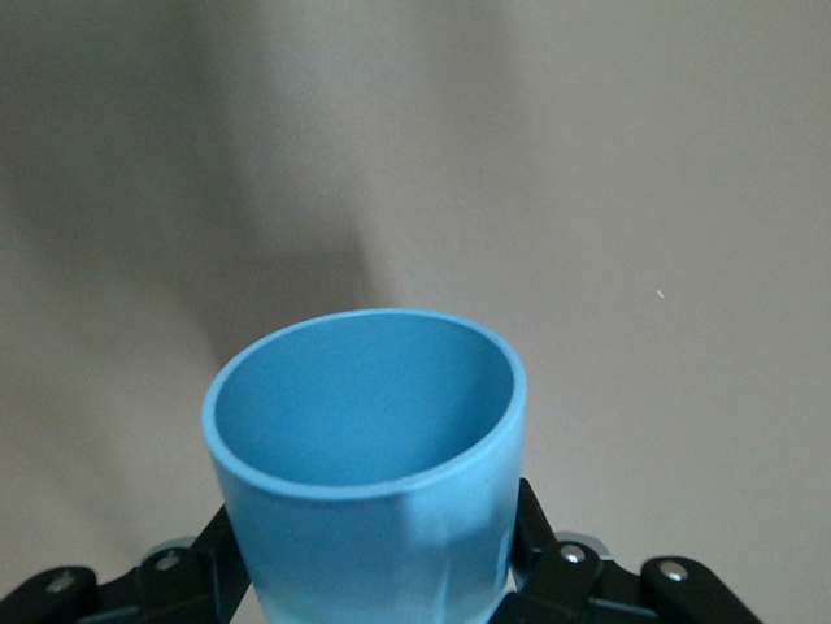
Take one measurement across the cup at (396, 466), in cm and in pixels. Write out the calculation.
Physical size ≈ 6.8 cm
Edges: (214, 466), (520, 466)
Size in pixels = 520 - 214 = 306 px
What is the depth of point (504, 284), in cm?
24.9
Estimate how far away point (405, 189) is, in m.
0.236
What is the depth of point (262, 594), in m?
0.118
